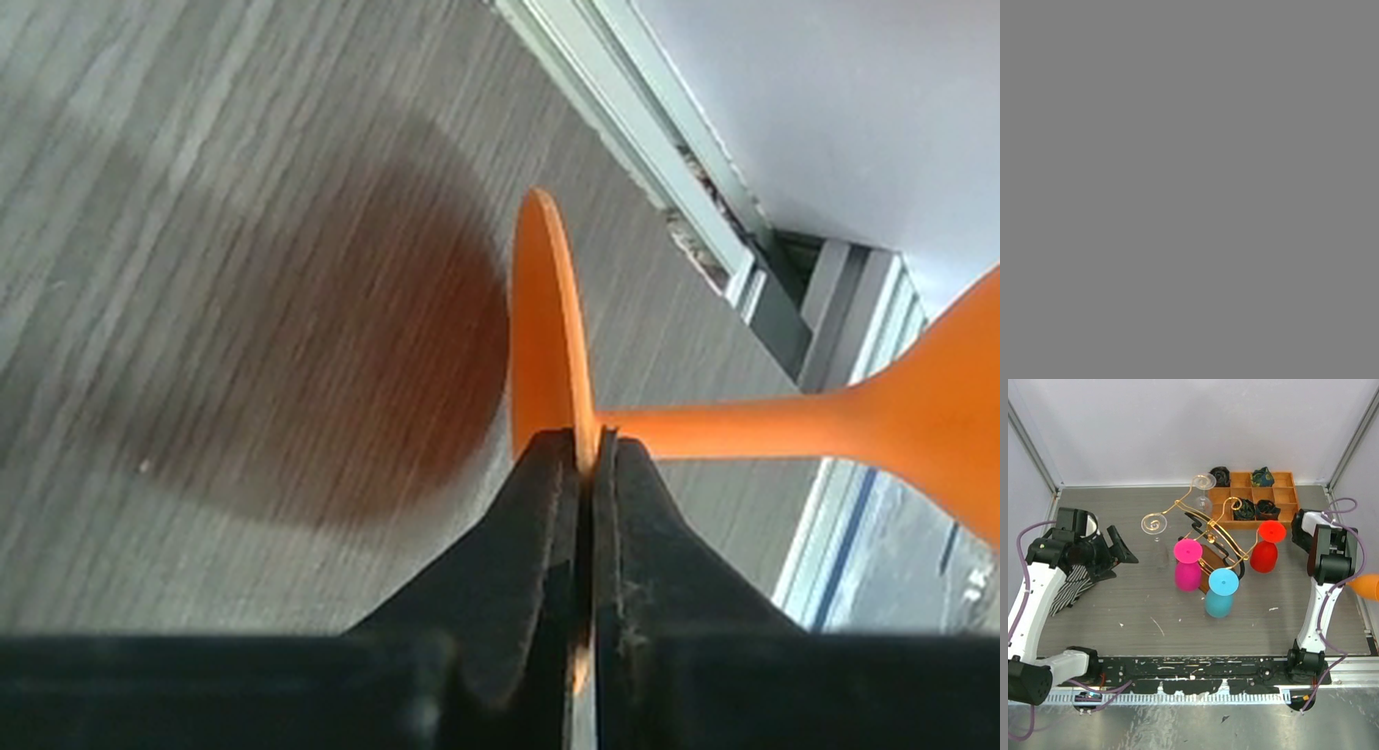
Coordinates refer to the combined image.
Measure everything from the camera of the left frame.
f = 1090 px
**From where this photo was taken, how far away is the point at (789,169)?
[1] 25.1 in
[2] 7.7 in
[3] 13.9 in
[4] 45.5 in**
3

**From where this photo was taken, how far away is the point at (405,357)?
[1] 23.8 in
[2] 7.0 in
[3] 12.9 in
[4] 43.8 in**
2

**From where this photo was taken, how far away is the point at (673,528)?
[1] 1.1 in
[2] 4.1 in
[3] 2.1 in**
2

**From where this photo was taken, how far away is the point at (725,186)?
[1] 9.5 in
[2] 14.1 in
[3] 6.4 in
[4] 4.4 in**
2

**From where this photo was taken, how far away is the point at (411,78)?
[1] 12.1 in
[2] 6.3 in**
2

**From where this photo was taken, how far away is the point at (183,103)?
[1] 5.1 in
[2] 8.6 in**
1

